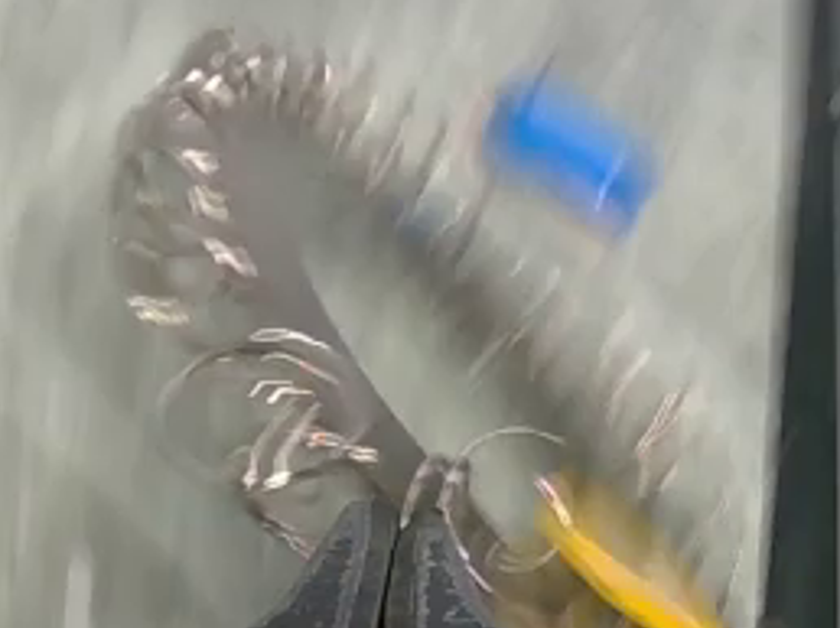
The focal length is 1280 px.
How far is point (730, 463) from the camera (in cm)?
30.0
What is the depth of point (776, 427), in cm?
31.5
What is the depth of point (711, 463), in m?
0.30
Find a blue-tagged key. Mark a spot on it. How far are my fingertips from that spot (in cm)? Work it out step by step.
Where the fingertips would meet: pixel (400, 540), depth ≈ 14.9 cm
Blue-tagged key: pixel (555, 138), depth ≈ 32.9 cm
Forward = object depth − fingertip depth = 32.9 − 14.9 = 18.0 cm
Right of the fingertips ≈ 3.3 cm
Down from the fingertips ≈ -8.2 cm
Straight-line distance = √(forward² + right² + down²) = √(18.0² + 3.3² + (-8.2)²) = 20.1 cm
